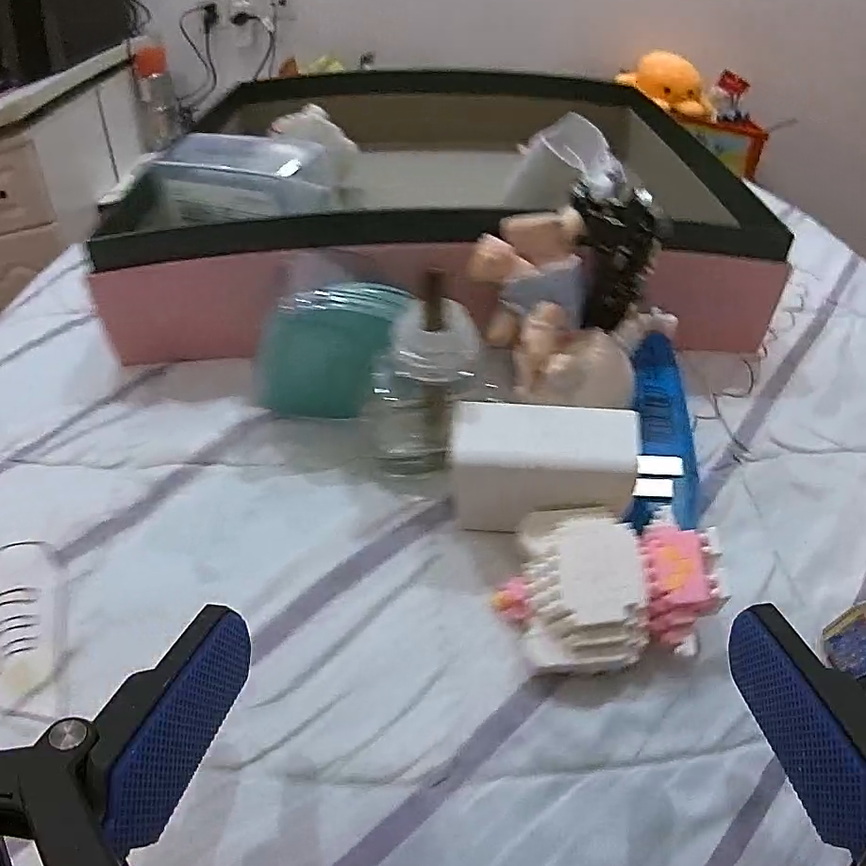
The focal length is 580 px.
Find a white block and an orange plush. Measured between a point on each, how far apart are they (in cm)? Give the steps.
White block: pixel (516, 457), depth ≈ 14.9 cm
Orange plush: pixel (663, 74), depth ≈ 97.5 cm
Offset across the image ≈ 83.5 cm
Depth offset = 97.5 − 14.9 = 82.6 cm
Distance = √(offset across the image² + depth offset²) = √(83.5² + 82.6²) = 117.5 cm
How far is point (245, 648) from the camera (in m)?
0.103
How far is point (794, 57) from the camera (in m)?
1.058
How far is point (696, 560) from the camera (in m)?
0.140
